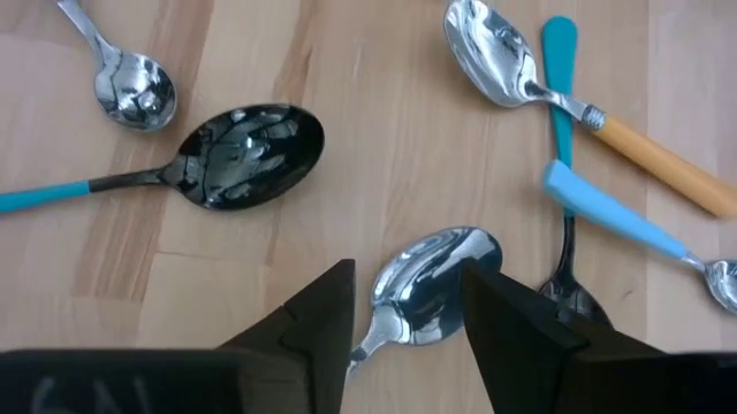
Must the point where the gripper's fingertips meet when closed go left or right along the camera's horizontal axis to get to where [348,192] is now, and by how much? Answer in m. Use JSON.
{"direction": "left", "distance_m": 0.021}

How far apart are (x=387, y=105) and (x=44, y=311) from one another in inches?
6.51

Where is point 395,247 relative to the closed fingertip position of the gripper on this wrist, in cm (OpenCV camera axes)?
(0.1, -0.1, 6.0)

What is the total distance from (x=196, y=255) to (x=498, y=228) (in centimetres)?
13.6

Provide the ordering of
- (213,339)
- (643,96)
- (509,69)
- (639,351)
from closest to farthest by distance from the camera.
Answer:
(639,351), (213,339), (509,69), (643,96)

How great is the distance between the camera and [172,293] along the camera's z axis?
0.495ft

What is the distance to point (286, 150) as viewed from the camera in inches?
5.63

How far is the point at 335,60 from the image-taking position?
0.586 feet

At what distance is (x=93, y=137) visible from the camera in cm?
15.5

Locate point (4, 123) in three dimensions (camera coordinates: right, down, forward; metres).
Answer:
(-0.148, -0.035, 0.150)

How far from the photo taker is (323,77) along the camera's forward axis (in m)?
0.18

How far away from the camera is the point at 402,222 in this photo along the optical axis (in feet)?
0.56

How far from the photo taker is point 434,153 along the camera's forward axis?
18.0cm

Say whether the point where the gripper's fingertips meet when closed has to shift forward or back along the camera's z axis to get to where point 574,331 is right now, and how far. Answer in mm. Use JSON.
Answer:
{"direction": "back", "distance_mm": 46}

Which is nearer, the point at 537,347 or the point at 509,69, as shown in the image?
the point at 537,347

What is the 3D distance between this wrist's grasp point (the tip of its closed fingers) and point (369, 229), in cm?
6.1

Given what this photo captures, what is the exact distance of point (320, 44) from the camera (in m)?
0.18

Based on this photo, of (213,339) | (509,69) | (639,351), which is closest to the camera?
(639,351)

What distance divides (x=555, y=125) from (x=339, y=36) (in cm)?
11.9

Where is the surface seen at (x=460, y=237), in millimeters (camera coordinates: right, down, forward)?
(37, 12, 155)

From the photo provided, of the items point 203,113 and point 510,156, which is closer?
point 203,113

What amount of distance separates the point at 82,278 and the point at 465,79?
0.19 metres

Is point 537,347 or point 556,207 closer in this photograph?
point 537,347

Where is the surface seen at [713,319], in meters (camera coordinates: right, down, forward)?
(0.179, 0.057, 0.193)

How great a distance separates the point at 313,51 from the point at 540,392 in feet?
0.54

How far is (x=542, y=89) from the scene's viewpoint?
18.8 cm

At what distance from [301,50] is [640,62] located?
191 mm
